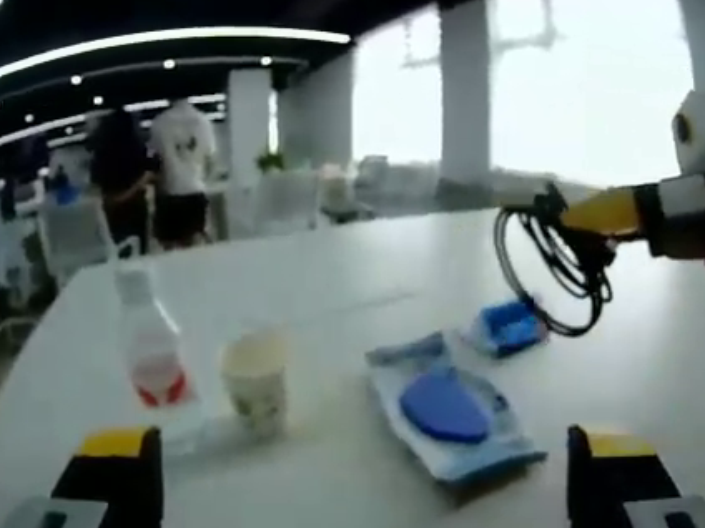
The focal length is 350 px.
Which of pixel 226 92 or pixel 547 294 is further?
pixel 226 92

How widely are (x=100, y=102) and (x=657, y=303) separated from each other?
282.15 inches

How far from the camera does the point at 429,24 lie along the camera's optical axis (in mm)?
3032

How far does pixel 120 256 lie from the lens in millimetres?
1899

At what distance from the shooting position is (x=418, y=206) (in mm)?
2741

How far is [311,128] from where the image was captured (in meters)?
5.505

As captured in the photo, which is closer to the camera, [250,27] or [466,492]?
[466,492]

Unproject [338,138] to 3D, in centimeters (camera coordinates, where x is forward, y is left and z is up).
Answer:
(492.8, 21.1, 183.2)

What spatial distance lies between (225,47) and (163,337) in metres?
5.394

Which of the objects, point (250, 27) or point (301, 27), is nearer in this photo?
point (250, 27)

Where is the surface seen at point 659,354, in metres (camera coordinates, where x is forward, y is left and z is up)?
(0.364, -0.457, -0.128)

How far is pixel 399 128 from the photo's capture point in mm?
3784

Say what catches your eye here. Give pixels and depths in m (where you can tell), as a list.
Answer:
- small blue packet (507,326): 0.455 m
- clear plastic bottle (155,344)
- dark blue oval lid (449,410): 0.306 m
- coiled black cable (549,259)
- pale paper cup (256,381): 0.265 m

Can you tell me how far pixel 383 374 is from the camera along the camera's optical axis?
37.1 centimetres

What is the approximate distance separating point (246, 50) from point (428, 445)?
221.61 inches

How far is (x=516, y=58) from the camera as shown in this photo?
7.448 ft

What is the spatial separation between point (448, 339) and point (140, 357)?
378mm

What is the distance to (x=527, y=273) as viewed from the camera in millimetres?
719
